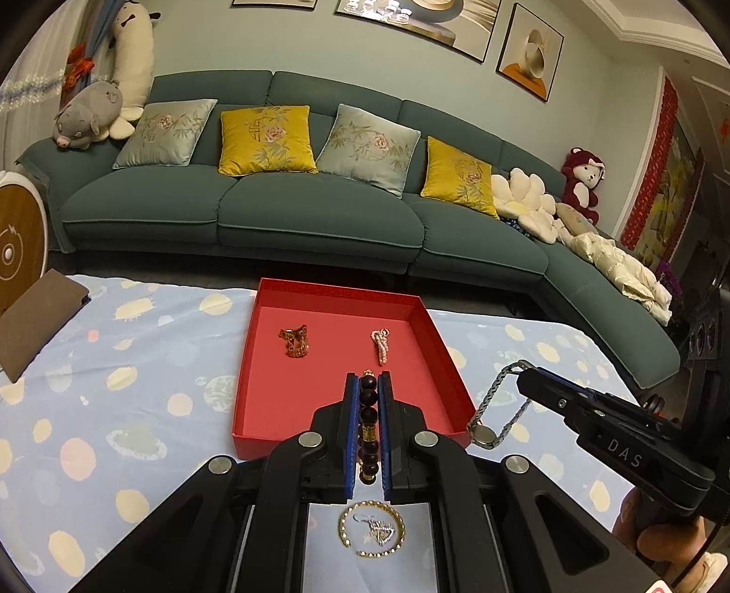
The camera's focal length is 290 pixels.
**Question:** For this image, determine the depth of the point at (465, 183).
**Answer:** 1.314 m

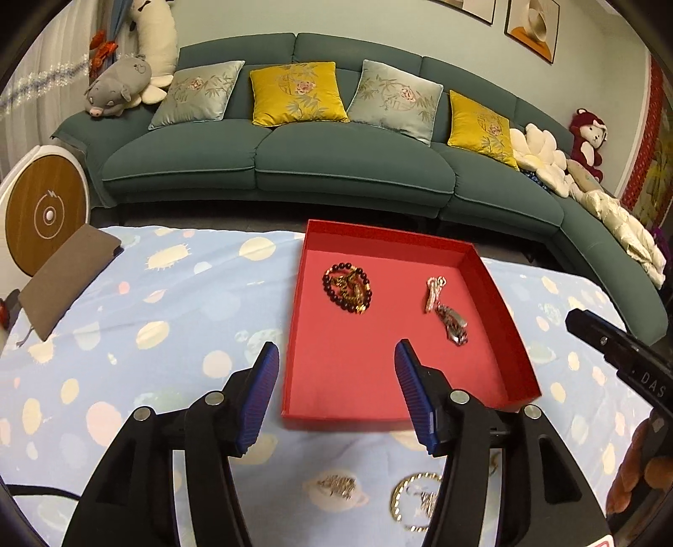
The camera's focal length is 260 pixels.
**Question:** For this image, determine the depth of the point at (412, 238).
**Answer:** 0.343 m

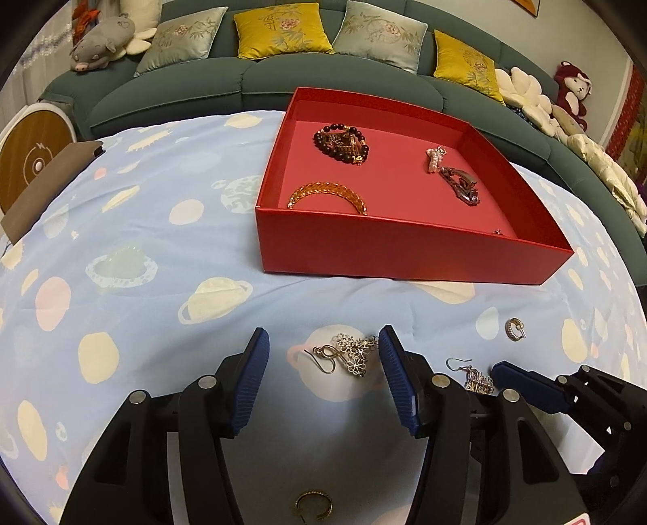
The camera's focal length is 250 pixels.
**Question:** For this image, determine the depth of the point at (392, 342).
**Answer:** 0.103 m

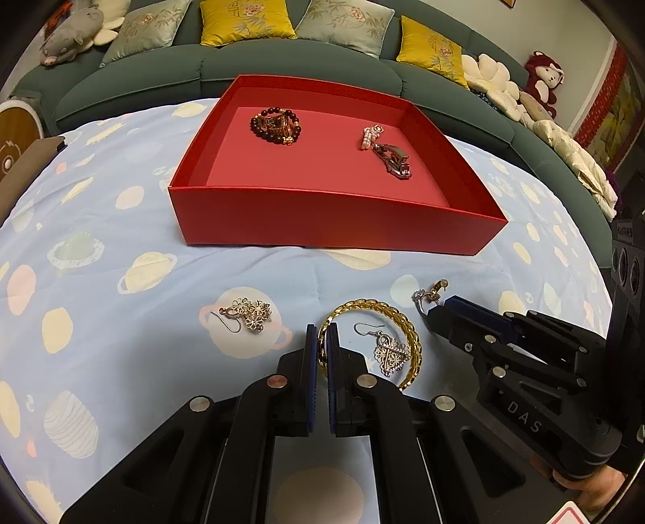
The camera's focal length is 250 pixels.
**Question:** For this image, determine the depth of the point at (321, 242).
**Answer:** 0.164 m

